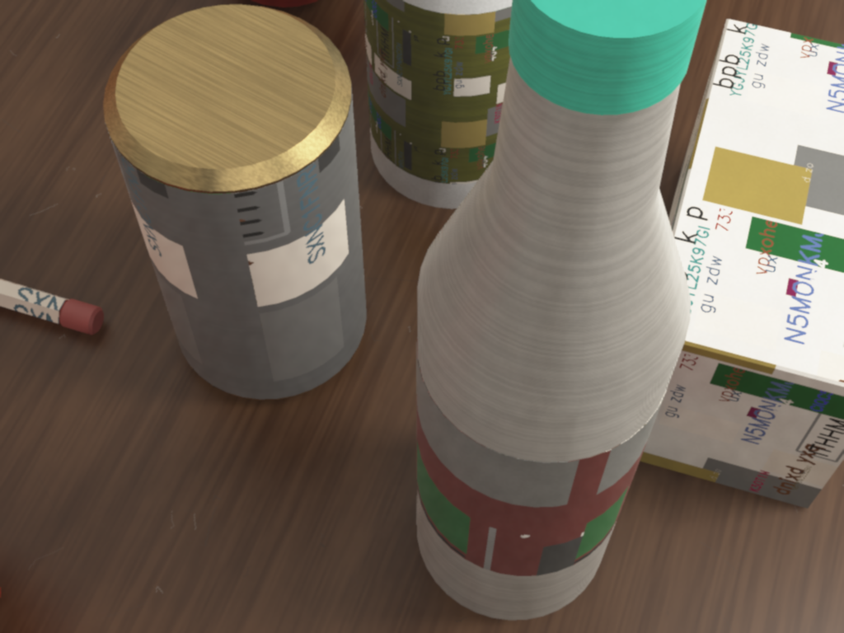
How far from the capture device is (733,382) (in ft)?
1.098

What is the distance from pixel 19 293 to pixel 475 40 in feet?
0.590

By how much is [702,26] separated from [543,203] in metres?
0.315

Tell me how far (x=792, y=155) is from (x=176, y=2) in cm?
27.0

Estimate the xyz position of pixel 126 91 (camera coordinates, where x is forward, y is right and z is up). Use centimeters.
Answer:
(31.4, -7.8, 5.9)

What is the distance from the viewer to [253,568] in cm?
37.3

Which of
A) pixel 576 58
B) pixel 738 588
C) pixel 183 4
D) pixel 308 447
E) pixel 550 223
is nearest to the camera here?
pixel 576 58

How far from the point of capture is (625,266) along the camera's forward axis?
226 millimetres

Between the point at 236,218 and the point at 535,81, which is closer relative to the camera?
the point at 535,81

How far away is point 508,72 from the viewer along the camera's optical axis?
203 mm

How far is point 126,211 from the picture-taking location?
1.459 ft

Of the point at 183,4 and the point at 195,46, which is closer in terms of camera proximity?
the point at 195,46

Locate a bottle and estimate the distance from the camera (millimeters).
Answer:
[552,308], 230 millimeters

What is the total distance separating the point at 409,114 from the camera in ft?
1.337

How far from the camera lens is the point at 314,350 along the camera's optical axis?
38.1cm

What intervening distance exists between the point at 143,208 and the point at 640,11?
0.184 m

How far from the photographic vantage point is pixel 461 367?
0.818 feet

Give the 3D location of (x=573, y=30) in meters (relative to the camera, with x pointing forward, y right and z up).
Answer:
(0.177, 0.022, 0.042)
